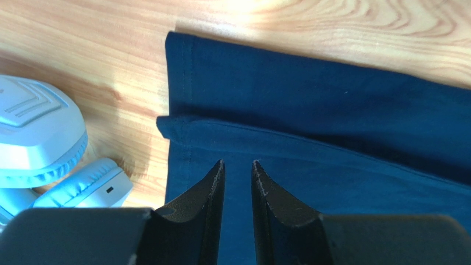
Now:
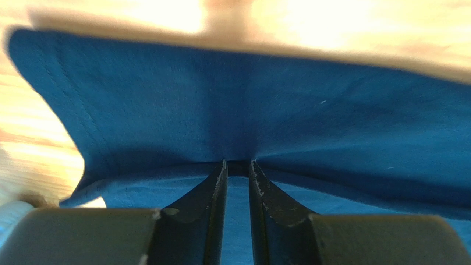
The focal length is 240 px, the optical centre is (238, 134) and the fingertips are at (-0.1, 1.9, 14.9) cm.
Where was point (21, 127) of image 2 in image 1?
[139, 98]
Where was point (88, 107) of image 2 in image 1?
[193, 83]
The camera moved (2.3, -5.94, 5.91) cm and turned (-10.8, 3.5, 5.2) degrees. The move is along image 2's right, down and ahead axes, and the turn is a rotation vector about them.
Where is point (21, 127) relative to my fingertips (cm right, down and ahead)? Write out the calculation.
In image 1: (139, 98)
Lens distortion: small
Corrected for the turn = (139, 98) rotated by (10.8, -3.5, -5.2) degrees = (111, 59)
Parallax in x = 111 - 21 = 90 px
Pixels from centre = 111 - 238 = -127 px
Depth = (focal length * move right - pixels from centre * move ahead) / parallax = (240 * 2.3 - (-127) * 5.91) / 90 = (552 - (-750.57)) / 90 = 1302.57 / 90 = 14.5 cm
Right of the camera: about -13.3 cm
Down from the camera: about -0.5 cm
From the fingertips = (right, down, depth) - fingertips = (-13.3, -0.5, 14.5) - (-0.1, 1.9, 14.9) = (-13.2, -2.4, -0.4) cm
Between the fingers? no
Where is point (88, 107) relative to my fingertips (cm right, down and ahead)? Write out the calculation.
In image 1: (193, 83)
Lens distortion: small
Corrected for the turn = (193, 83) rotated by (10.8, -3.5, -5.2) degrees = (167, 37)
Parallax in x = 167 - 88 = 79 px
Pixels from centre = 167 - 238 = -71 px
Depth = (focal length * move right - pixels from centre * move ahead) / parallax = (240 * 2.3 - (-71) * 5.91) / 79 = (552 - (-419.61)) / 79 = 971.61 / 79 = 12.3 cm
Right of the camera = (x - centre x) * depth / focal length = (88 - 238) * 12.3 / 240 = -7.7 cm
Down from the camera = (y - centre y) * depth / focal length = (107 - 134) * 12.3 / 240 = -1.4 cm
From the fingertips = (right, down, depth) - fingertips = (-7.7, -1.4, 12.3) - (-0.1, 1.9, 14.9) = (-7.6, -3.3, -2.6) cm
Between the fingers? no
